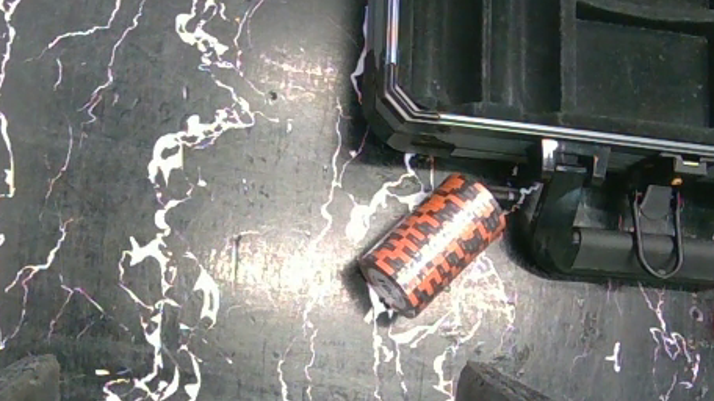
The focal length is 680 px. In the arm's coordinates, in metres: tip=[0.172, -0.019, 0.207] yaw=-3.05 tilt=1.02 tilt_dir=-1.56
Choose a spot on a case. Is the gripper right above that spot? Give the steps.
Case: pixel (708, 72)
Spot straight below the gripper: (207, 382)
Offset right in the picture: about 0.285 m
Offset up in the picture: about 0.178 m
Picture right, in the arm's axes = (cos(yaw), sin(yaw)) = (cos(-3.05), sin(-3.05)) = (-0.996, -0.091)
Picture up, in the arm's axes = (-sin(yaw), cos(yaw)) = (0.091, -0.996)
Move = offset right * picture right + offset up * picture up = 0.285 * (-0.996, -0.091) + 0.178 * (0.091, -0.996) = (-0.268, -0.203) m
Goal = tip + move = (0.172, -0.019) + (-0.268, -0.203) = (-0.096, -0.222) m
Length of the move = sqrt((-0.268)^2 + (-0.203)^2) = 0.336 m
Lined up (within 0.02 m)? 0.336 >= 0.02, so no
